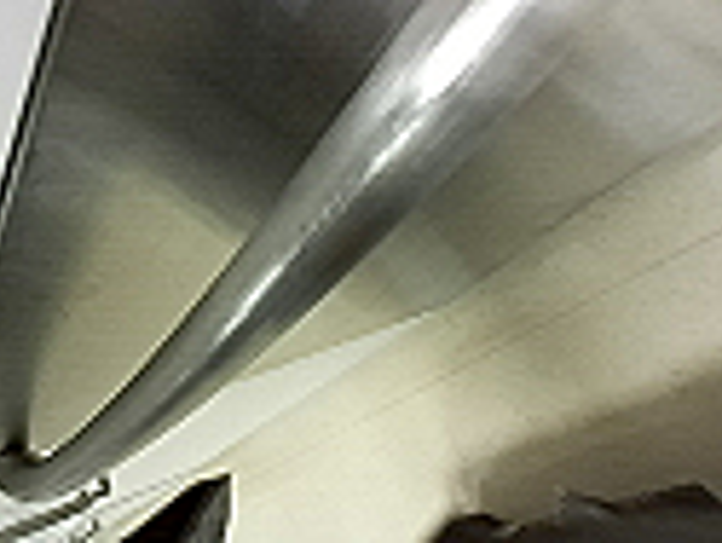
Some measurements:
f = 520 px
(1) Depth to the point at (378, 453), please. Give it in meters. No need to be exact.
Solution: 1.12
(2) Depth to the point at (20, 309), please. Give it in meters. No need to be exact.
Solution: 0.21
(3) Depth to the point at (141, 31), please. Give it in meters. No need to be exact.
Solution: 0.14
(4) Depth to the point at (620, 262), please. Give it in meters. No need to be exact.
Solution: 0.79
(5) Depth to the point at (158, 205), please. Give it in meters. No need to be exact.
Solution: 0.21
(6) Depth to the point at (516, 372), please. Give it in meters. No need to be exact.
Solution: 0.90
